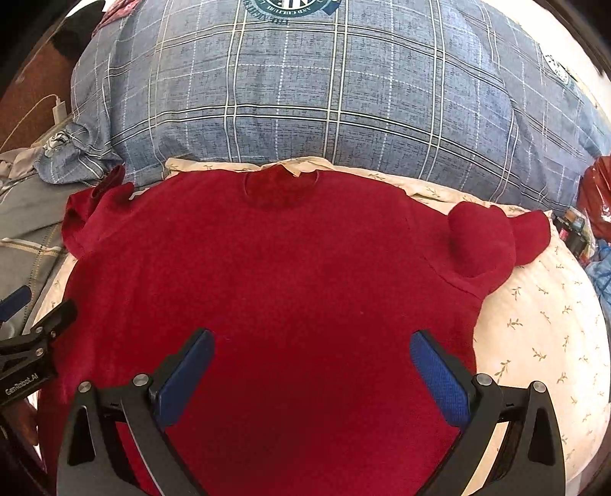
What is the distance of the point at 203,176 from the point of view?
0.265 metres

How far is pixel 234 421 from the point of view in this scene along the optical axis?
105mm

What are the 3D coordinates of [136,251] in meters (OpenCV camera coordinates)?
(-0.165, -0.010, 0.180)

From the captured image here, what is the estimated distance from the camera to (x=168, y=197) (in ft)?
0.757

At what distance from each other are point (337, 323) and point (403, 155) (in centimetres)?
27.9

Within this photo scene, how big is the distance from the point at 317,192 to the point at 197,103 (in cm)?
24.2

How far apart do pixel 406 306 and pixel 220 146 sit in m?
0.327

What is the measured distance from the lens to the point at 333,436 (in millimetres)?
101

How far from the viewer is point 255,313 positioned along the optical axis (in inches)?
6.09

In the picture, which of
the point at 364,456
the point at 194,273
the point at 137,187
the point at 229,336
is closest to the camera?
the point at 364,456

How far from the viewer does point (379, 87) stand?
25.3cm

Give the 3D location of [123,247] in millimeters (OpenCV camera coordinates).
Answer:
(-185, -15, 179)

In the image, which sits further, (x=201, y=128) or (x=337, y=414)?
(x=201, y=128)

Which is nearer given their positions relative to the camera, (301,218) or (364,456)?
(364,456)

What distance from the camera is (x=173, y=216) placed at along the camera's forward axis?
0.698ft

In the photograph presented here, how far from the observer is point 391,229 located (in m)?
0.216

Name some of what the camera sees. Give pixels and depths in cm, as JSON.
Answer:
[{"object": "red sweater", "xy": [286, 286], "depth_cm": 16.9}, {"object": "large blue plaid duvet", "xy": [343, 95], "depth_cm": 26.3}]

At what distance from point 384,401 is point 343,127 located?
31.7 centimetres
